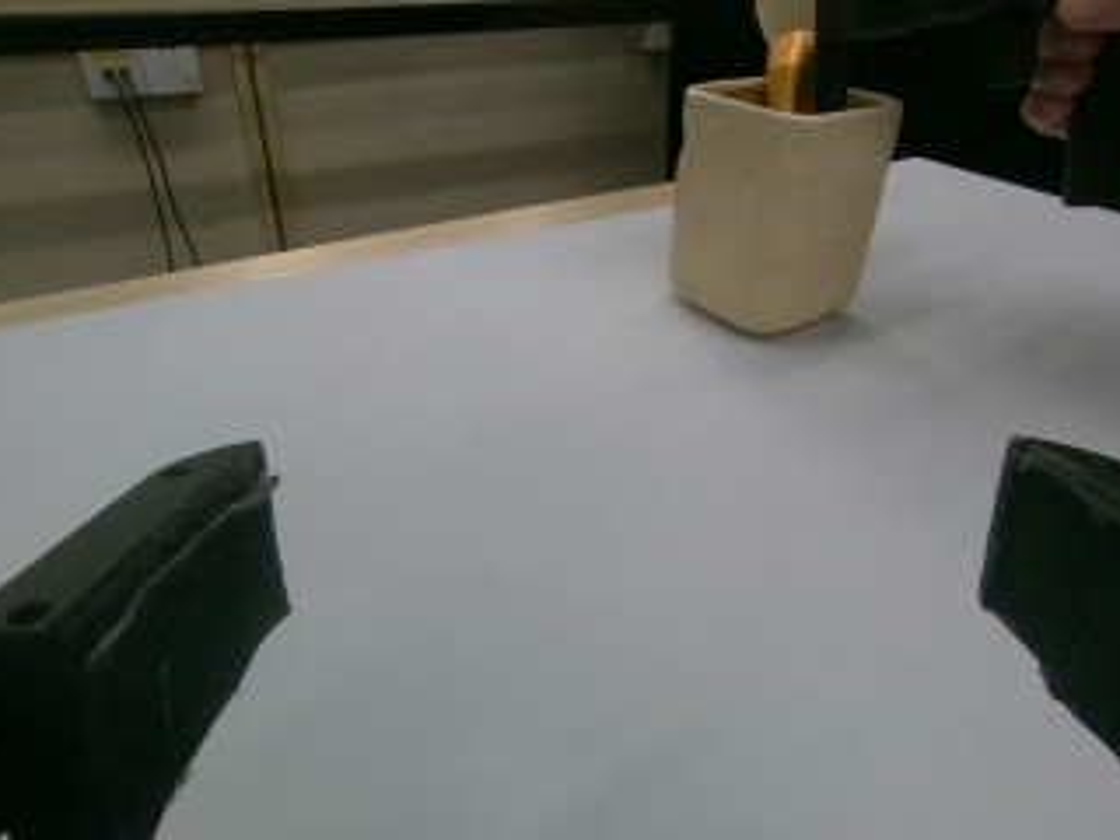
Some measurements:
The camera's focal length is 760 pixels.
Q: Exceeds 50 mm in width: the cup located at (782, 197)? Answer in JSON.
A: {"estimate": true}
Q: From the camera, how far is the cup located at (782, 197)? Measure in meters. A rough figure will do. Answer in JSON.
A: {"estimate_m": 0.34}
